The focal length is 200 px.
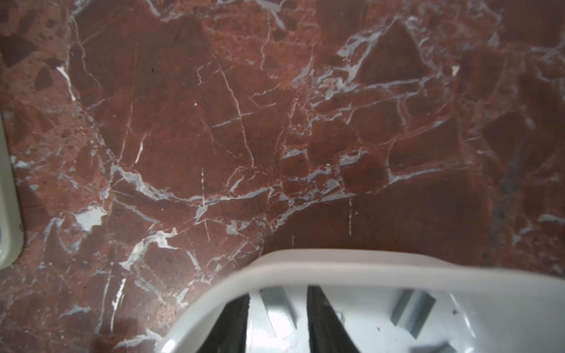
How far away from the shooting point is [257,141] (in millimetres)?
129

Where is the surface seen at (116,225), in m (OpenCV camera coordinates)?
(-0.105, 0.029, 0.132)

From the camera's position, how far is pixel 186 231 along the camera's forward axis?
129mm

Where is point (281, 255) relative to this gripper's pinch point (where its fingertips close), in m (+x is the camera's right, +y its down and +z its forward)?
(0.005, -0.006, 0.029)

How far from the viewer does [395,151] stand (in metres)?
0.12

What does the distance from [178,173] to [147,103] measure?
5.0 centimetres

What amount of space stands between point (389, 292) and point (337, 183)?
6.5cm

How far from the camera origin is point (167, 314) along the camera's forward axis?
12.6 centimetres

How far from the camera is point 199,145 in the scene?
131 millimetres

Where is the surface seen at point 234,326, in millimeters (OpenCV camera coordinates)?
(-14, 48, 68)

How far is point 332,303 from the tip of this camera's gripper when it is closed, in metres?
0.04

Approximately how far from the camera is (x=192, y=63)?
0.14 meters

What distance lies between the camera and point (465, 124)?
0.400 feet

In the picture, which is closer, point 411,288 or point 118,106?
point 411,288

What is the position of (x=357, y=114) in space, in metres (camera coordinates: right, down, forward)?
(0.052, -0.037, 0.126)

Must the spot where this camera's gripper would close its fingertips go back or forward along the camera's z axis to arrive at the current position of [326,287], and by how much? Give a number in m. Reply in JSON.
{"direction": "forward", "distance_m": 0.020}

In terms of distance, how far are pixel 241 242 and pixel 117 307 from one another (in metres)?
0.09

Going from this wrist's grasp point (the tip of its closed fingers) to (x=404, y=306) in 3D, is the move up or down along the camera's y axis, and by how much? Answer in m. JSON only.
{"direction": "down", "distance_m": 0.018}

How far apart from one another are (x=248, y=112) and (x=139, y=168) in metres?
0.08

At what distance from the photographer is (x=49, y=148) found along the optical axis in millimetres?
138

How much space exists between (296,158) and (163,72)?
10.6 centimetres

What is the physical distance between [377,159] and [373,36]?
75 mm

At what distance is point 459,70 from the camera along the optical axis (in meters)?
0.12
